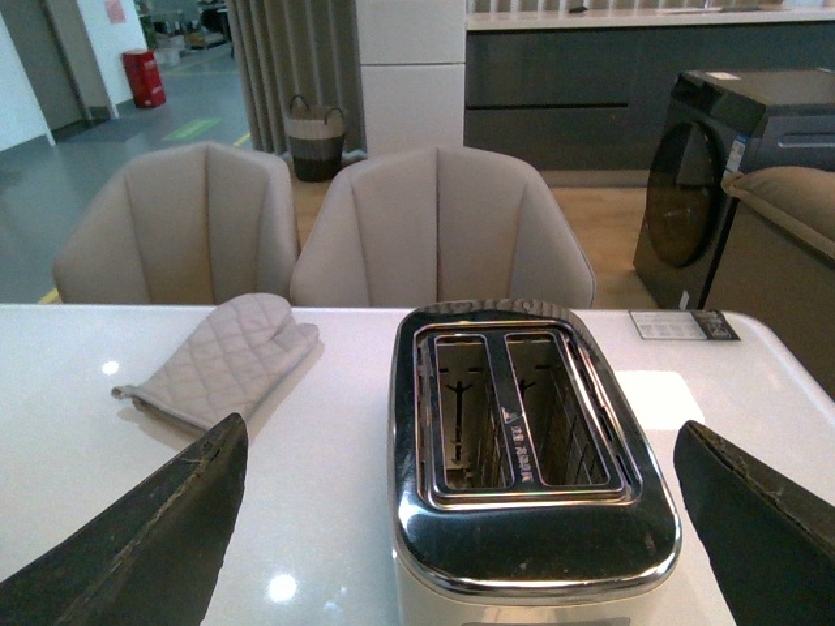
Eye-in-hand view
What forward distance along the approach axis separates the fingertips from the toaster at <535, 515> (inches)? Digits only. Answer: 4.0
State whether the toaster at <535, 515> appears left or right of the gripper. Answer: right
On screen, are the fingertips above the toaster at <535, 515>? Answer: yes
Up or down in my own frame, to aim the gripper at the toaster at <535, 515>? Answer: down
